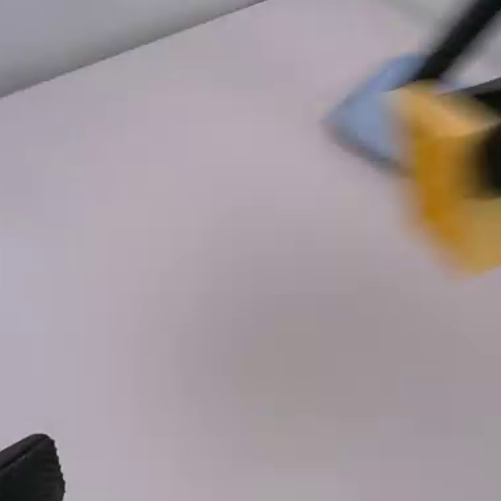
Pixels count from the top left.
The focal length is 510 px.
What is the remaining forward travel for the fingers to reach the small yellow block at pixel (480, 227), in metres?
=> 0.051
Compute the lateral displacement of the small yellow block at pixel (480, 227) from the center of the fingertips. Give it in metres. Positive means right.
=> +0.043
